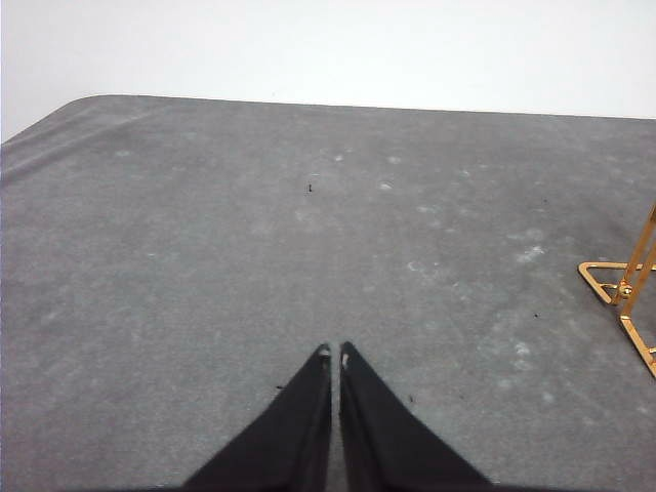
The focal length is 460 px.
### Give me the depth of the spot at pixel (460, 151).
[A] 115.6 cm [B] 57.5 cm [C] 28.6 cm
B

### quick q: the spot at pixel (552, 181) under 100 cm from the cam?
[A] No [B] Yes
B

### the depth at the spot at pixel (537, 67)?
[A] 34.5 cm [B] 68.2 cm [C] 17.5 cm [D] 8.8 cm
B

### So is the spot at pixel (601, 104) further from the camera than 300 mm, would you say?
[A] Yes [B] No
A

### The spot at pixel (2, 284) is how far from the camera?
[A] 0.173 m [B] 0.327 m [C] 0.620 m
B

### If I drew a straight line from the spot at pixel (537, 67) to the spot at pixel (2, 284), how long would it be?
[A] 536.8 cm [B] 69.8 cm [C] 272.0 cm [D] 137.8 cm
B

